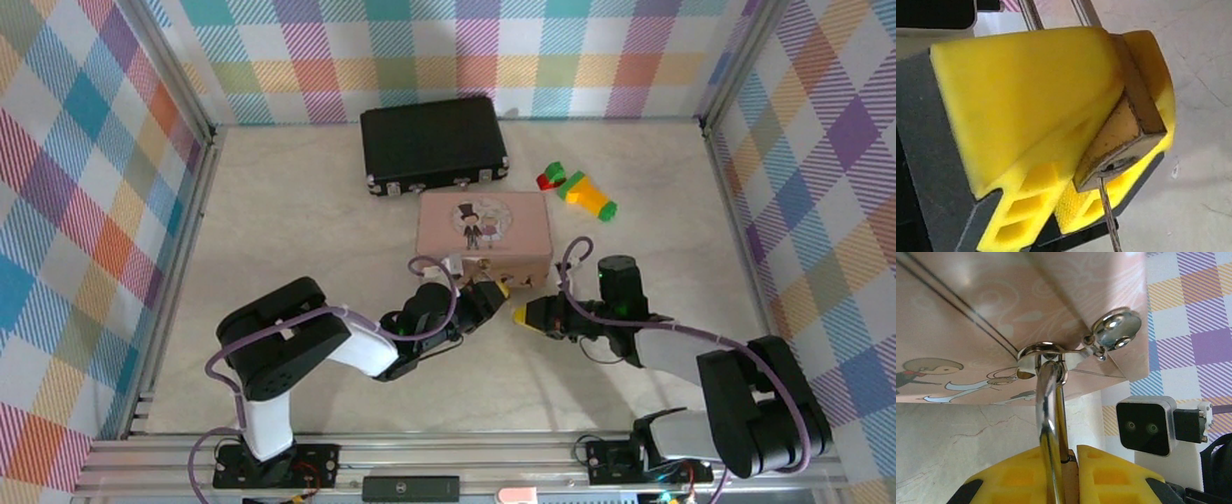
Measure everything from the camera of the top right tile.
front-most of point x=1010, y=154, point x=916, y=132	Point x=1010, y=154
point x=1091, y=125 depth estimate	90 mm
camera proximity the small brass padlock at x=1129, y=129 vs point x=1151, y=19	The small brass padlock at x=1129, y=129
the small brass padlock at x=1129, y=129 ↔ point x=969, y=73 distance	34 mm
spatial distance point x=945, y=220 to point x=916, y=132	22 mm
